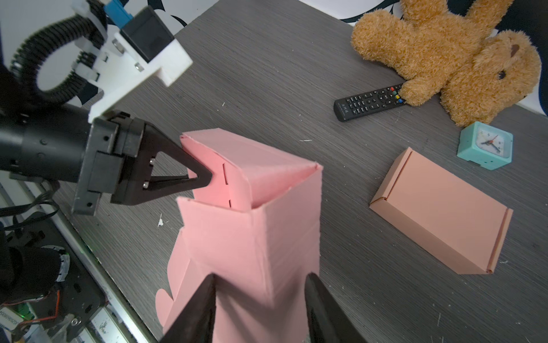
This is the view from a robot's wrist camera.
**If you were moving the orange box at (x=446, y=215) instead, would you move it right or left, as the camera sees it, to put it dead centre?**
left

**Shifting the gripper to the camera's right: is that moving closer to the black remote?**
yes

